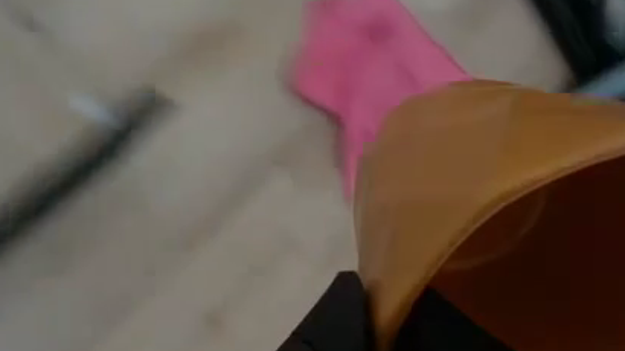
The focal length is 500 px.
**Question:** Answer this for the image: the spot at column 358, row 38 closer to the camera than the spot at column 394, row 267? Reply YES or NO.
**Answer:** NO

**Question:** What's the z-distance of the spot at column 141, row 89 from the camera in centimetres? Round it.
**Answer:** 44 centimetres

**Question:** I need the actual distance from the spot at column 41, row 296 to the spot at column 394, row 267, not the on-screen one. (Unit: centimetres) Round it.
**Answer:** 38 centimetres

**Question:** farther from camera: the spot at column 9, row 164 than the spot at column 391, row 266? Reply YES or NO.
**Answer:** YES

**Question:** What is the depth value of the spot at column 41, row 296 in centimetres? Round it.
**Answer:** 38 centimetres

